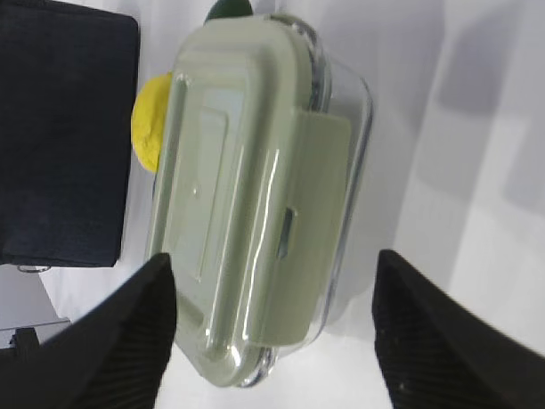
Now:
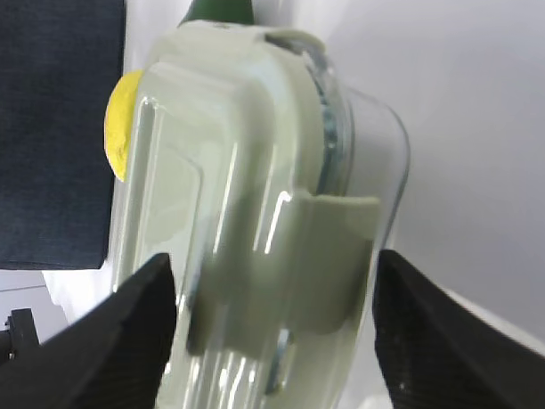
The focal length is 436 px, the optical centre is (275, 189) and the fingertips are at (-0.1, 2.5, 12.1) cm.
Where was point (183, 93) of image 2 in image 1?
[212, 64]
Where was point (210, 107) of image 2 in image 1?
[234, 69]
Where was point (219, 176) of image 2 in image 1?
[241, 116]
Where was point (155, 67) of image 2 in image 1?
[189, 52]
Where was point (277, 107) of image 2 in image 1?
[281, 59]
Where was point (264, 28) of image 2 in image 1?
[269, 13]
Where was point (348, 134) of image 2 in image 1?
[328, 82]
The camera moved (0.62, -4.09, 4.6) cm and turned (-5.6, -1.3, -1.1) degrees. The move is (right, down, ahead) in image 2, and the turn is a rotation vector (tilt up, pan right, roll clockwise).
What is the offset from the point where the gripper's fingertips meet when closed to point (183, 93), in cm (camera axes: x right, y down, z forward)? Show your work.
Same point in image 1: (212, 64)
Lens distortion: small
Corrected for the turn = (212, 64) rotated by (5.6, 1.3, 1.1) degrees = (223, 16)
Shift in y = 16 - 93 = -77 px
Pixels from centre = 16 - 189 = -173 px
Depth = (focal length * move down - pixels from centre * move ahead) / shift = (436 * (-4.09) - (-173) * 4.6) / (-77) = (-1783.24 - (-795.8)) / (-77) = -987.44 / (-77) = 12.8 cm
Right of the camera = (x - centre x) * depth / focal length = (183 - 275) * 12.8 / 436 = -2.7 cm
Down from the camera = (y - centre y) * depth / focal length = (93 - 189) * 12.8 / 436 = -2.8 cm
From the fingertips = (right, down, depth) - fingertips = (-2.7, -2.8, 12.8) - (-0.1, 2.5, 12.1) = (-2.6, -5.3, 0.7) cm
Would the fingertips close on that exact spot? no
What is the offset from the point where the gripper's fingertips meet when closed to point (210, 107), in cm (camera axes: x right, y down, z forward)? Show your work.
Same point in image 1: (234, 69)
Lens distortion: small
Corrected for the turn = (234, 69) rotated by (5.6, 1.3, 1.1) degrees = (246, 21)
Shift in y = 21 - 107 = -86 px
Pixels from centre = 21 - 189 = -168 px
Depth = (focal length * move down - pixels from centre * move ahead) / shift = (436 * (-4.09) - (-168) * 4.6) / (-86) = (-1783.24 - (-772.8)) / (-86) = -1010.44 / (-86) = 11.7 cm
Right of the camera = (x - centre x) * depth / focal length = (210 - 275) * 11.7 / 436 = -1.7 cm
Down from the camera = (y - centre y) * depth / focal length = (107 - 189) * 11.7 / 436 = -2.2 cm
From the fingertips = (right, down, depth) - fingertips = (-1.7, -2.2, 11.7) - (-0.1, 2.5, 12.1) = (-1.6, -4.7, -0.4) cm
Would the fingertips close on that exact spot? no
